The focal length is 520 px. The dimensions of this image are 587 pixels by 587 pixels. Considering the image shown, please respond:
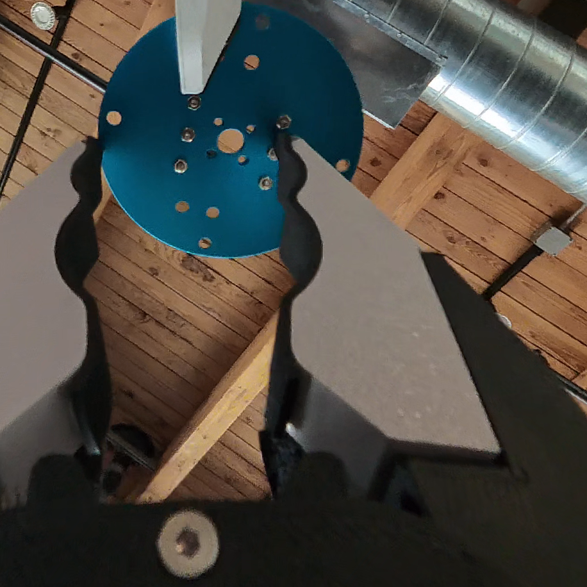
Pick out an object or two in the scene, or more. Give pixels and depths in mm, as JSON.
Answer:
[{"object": "round blue plate", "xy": [231, 168], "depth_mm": 152}]

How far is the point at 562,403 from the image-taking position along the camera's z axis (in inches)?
3.14

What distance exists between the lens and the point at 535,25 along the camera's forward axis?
1.447 m

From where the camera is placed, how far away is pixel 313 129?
5.94 inches

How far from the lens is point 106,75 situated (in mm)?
2275

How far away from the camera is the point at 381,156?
231.8cm

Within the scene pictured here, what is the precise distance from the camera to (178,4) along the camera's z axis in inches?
4.34

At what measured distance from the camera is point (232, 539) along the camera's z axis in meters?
0.057

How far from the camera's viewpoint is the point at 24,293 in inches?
3.09
